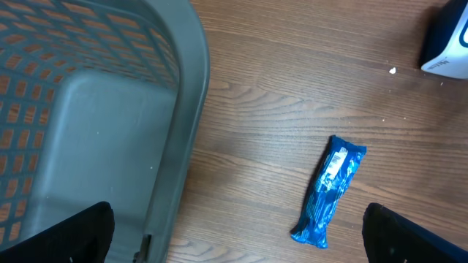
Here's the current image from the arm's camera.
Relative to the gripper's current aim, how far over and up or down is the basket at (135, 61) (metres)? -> Left 0.127 m, up 0.021 m
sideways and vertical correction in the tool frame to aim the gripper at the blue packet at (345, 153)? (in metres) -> Right 0.180 m, down 0.129 m
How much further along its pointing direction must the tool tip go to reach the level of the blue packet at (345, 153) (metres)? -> Approx. 0.260 m
